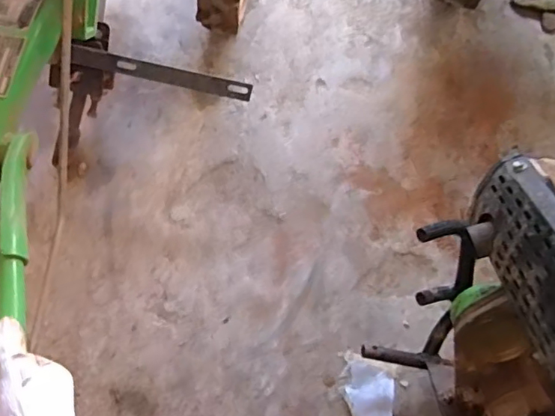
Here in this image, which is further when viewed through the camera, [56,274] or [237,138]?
[237,138]

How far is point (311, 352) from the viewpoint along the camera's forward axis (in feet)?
2.990

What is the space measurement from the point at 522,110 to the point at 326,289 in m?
0.513

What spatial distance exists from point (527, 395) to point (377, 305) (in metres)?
0.333

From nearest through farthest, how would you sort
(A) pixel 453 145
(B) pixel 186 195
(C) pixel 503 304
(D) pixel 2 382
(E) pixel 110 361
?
1. (D) pixel 2 382
2. (C) pixel 503 304
3. (E) pixel 110 361
4. (B) pixel 186 195
5. (A) pixel 453 145

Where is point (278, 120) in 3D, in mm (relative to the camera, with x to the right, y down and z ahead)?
(-1, -165, 1035)

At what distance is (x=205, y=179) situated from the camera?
0.975m

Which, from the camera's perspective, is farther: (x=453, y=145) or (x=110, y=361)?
(x=453, y=145)

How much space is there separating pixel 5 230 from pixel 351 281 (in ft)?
1.997

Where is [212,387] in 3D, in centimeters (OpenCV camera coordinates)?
(-10.7, 29.1, 86.4)

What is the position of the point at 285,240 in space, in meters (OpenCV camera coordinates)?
(0.011, 0.058, 0.961)

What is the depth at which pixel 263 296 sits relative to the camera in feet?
3.037

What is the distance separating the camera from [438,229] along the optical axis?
0.779m

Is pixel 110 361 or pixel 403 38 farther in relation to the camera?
pixel 403 38

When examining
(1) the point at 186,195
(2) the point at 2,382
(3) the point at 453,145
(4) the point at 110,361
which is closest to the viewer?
(2) the point at 2,382

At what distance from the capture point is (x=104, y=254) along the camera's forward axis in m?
0.912

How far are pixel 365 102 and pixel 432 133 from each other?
5.31 inches

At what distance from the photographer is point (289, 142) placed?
40.31 inches

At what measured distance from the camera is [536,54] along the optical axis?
1.140 m

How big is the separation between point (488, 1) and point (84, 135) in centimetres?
83.8

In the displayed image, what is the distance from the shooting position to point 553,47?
45.04 inches

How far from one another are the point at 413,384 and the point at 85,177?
66.5cm

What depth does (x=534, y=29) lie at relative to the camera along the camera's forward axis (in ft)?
3.777
